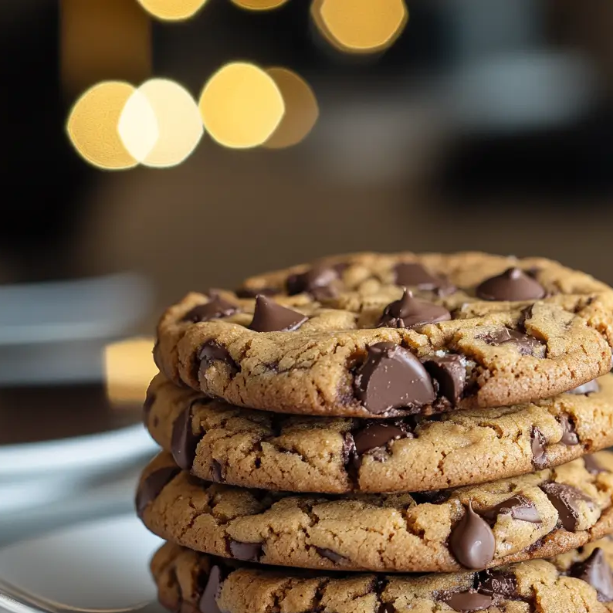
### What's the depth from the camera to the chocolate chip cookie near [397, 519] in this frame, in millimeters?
Approximately 285 millimeters

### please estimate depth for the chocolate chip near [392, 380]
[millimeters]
Approximately 279 millimeters

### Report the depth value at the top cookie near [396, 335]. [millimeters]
Approximately 288 millimeters

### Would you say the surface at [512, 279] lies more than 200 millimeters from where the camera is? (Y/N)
Y

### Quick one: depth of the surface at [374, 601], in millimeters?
Approximately 288 millimeters

